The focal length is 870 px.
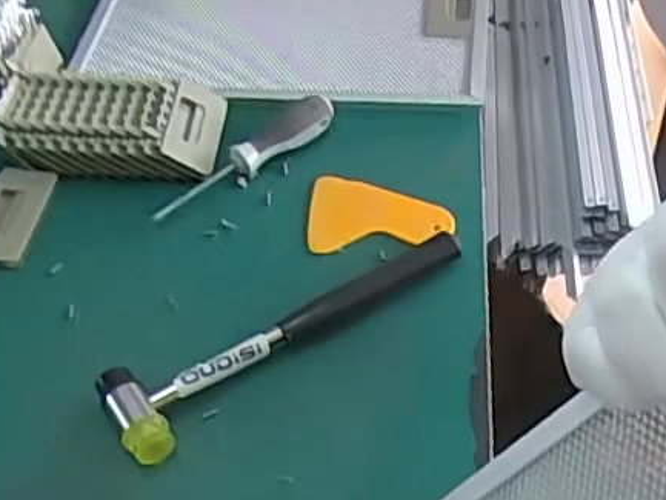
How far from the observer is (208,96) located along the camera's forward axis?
0.685m

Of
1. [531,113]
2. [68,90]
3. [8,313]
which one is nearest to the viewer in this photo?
[8,313]

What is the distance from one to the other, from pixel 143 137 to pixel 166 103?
5.6cm

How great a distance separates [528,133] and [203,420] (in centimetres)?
81.8

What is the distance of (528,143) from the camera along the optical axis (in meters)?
1.233

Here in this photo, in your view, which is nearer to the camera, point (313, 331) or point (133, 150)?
point (313, 331)

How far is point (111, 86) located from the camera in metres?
0.673

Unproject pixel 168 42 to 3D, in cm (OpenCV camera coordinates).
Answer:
(-17.5, -22.2, 97.7)

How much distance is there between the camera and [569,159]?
130.5cm

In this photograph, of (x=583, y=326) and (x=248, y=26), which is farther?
(x=248, y=26)

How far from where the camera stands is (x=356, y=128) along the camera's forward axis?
0.684 meters

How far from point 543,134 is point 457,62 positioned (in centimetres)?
43.3

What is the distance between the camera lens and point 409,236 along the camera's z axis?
2.002 feet

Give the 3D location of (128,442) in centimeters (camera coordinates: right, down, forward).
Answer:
(-11.6, 11.0, 49.8)

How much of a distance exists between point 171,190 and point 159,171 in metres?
0.019

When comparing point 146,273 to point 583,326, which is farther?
point 146,273

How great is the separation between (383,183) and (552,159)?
709 mm

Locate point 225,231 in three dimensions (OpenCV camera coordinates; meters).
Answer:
(-0.075, -0.012, 0.622)

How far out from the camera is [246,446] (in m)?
0.519

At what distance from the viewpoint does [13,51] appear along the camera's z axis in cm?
68.7

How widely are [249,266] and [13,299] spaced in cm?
15.6

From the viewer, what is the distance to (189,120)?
69.6 cm

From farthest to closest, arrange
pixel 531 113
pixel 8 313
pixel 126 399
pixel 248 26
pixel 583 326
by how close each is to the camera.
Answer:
pixel 531 113
pixel 248 26
pixel 8 313
pixel 126 399
pixel 583 326
